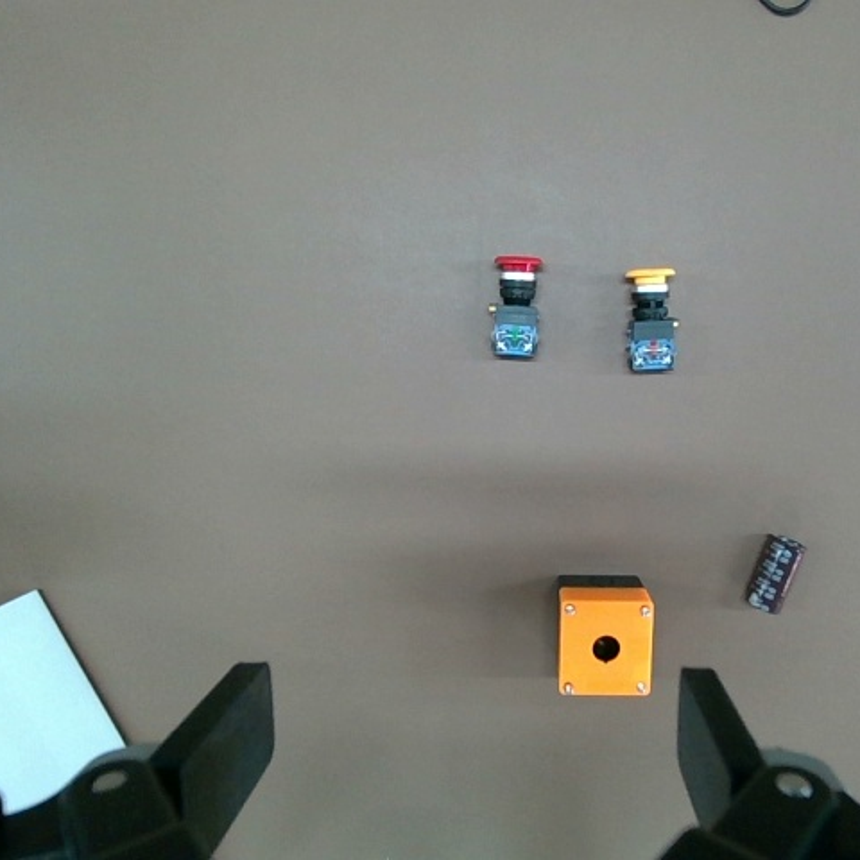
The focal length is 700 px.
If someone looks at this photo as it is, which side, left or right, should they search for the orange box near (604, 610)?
right
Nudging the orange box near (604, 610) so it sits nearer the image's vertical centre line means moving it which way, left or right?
left
